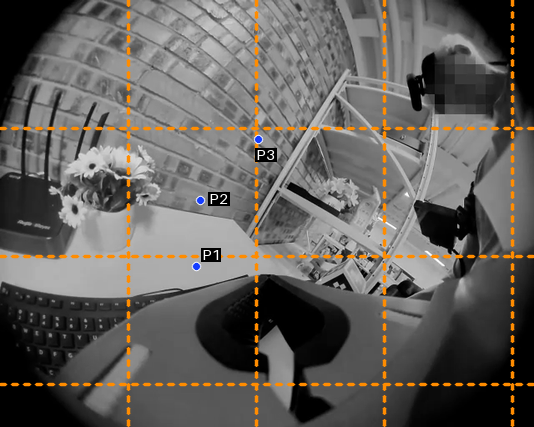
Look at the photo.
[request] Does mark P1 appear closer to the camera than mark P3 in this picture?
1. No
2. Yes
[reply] 2
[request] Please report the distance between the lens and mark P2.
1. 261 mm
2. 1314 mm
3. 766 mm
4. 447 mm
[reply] 4
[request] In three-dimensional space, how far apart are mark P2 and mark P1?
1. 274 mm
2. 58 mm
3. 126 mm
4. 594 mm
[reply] 1
